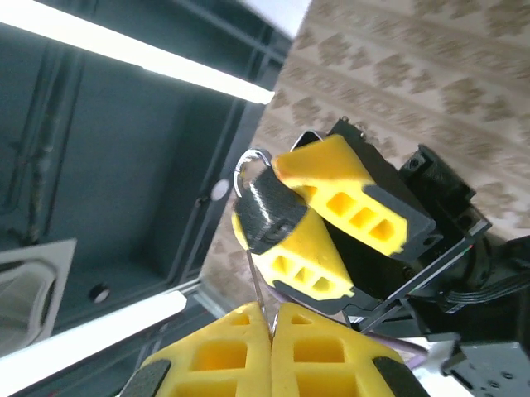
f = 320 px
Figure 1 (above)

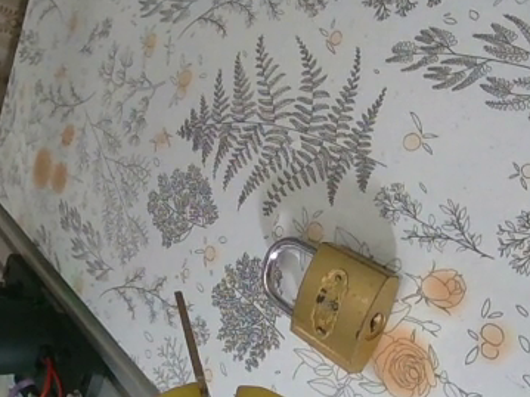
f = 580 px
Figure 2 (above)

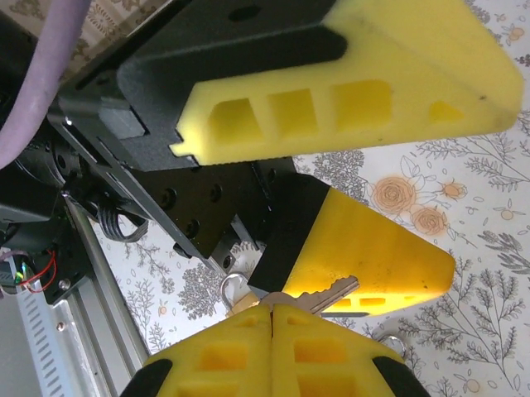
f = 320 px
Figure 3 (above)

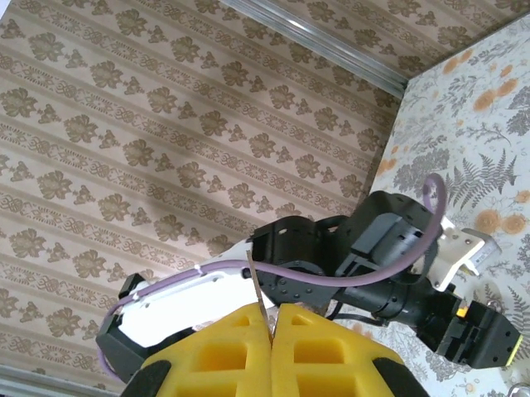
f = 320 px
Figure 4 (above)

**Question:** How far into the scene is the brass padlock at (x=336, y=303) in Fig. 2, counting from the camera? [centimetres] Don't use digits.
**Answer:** Twenty-six centimetres.

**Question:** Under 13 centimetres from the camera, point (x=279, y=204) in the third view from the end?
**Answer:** Nope.

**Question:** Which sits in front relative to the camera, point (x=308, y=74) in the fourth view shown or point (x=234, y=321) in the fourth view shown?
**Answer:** Point (x=234, y=321) in the fourth view shown.

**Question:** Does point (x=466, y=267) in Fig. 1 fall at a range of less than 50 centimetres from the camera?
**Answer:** Yep.

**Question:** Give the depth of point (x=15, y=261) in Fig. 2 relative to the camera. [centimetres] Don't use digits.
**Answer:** Fifty-three centimetres.

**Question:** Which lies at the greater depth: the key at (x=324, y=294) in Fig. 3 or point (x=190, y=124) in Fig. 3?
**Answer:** The key at (x=324, y=294) in Fig. 3.

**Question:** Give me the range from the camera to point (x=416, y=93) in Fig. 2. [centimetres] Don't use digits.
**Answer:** Twenty-six centimetres.

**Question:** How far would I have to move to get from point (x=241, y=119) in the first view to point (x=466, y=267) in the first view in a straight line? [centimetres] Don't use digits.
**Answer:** Three hundred fifteen centimetres.

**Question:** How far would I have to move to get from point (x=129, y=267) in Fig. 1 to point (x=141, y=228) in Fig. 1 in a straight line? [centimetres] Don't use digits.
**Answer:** Forty-five centimetres.

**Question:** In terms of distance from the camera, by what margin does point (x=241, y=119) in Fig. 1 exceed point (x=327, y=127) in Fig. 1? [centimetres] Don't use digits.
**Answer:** Two hundred forty-nine centimetres.

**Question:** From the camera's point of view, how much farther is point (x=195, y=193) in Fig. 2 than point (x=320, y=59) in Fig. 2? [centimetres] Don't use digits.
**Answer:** Six centimetres.

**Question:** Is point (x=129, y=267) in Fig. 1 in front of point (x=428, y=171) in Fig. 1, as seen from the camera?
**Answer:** Nope.

